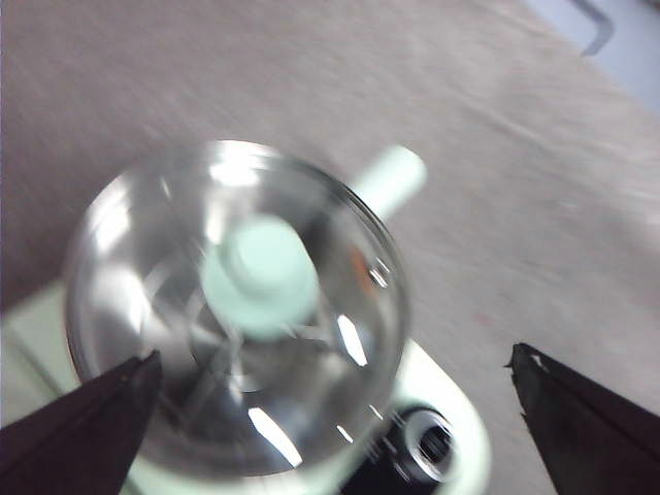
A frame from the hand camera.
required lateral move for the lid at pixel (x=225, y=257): Left.
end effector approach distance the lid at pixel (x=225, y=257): 6.9 centimeters.
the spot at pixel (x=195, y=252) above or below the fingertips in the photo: Above.
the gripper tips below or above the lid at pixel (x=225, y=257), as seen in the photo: Below.
